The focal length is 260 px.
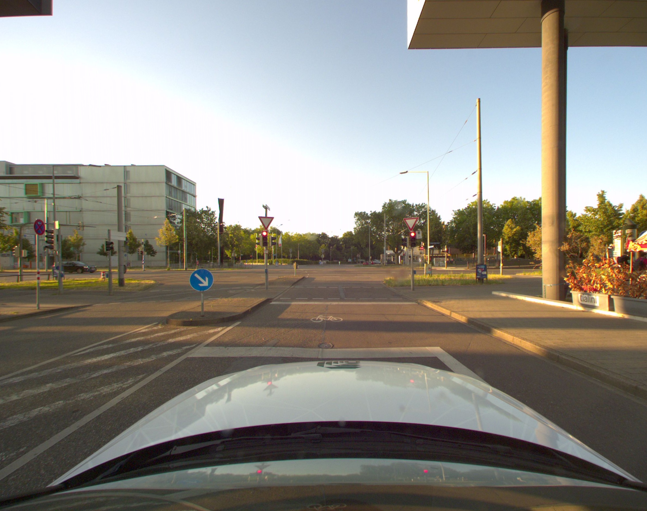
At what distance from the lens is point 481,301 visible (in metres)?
9.03

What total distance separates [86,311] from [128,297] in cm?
396

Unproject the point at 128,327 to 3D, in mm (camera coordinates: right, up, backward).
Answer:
(-4835, -1764, -6748)

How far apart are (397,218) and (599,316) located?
59.2 m

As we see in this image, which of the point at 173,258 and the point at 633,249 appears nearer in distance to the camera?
the point at 633,249

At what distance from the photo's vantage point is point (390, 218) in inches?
2448

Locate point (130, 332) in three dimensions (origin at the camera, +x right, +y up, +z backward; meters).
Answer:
(-4.44, -1.75, -6.27)

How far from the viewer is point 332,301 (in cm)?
1051

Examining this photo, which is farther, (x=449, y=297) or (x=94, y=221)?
(x=94, y=221)

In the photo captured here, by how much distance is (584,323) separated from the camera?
5494mm

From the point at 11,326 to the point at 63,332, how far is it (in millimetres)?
2380

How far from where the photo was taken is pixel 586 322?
5.58 meters

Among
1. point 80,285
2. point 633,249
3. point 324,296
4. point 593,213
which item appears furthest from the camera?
point 593,213

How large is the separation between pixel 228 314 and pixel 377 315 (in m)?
4.15

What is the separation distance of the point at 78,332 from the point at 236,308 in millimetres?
3526

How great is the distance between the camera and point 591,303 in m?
6.77

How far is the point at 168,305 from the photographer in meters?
10.4

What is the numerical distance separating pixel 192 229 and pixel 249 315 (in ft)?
204

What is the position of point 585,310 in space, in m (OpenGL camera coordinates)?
(7.17, -1.49, -6.83)

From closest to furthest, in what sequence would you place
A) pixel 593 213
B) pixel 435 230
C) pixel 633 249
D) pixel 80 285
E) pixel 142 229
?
pixel 633 249 → pixel 80 285 → pixel 593 213 → pixel 435 230 → pixel 142 229

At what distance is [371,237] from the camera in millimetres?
76439

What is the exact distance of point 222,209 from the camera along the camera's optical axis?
72.9 meters

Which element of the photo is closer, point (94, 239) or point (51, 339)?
point (51, 339)
